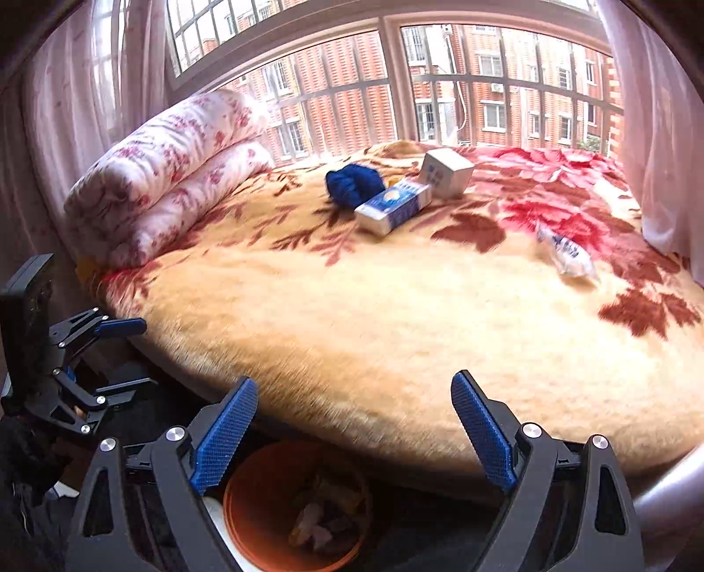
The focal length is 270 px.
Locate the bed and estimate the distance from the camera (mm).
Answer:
(396, 317), 212 mm

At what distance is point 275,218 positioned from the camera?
17.72 inches

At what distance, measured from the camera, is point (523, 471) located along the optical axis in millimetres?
53

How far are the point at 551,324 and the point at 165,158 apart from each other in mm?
695

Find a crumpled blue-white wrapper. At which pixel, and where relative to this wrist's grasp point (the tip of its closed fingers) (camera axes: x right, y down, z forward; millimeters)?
[566,253], offset (244, -96, 110)

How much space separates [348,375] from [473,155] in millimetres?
634

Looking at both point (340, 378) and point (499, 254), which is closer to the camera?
point (340, 378)

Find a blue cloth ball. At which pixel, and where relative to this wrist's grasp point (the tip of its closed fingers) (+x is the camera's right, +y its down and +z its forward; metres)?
(354, 183), offset (-0.001, -0.226, 0.262)

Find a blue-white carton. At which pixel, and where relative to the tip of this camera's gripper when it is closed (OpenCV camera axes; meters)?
(394,207), offset (0.053, -0.170, 0.222)

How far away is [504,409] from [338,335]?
14.3cm

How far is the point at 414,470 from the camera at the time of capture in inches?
6.41

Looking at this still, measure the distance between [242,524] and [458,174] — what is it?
66.7 centimetres

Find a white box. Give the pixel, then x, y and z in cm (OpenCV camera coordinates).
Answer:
(447, 172), at (14.1, -20.3, 36.0)

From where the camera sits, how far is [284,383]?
0.197 meters

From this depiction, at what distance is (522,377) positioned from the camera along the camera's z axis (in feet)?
0.498

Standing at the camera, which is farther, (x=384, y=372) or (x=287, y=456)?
(x=287, y=456)

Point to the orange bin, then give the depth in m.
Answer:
[260, 502], 0.385 m

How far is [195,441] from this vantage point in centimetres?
6.8

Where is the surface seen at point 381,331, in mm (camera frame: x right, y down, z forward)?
(20, 20, 203)

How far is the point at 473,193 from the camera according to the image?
0.407 m

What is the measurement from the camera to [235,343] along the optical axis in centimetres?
22.9

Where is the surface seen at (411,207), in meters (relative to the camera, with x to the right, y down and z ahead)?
(0.081, -0.141, 0.367)
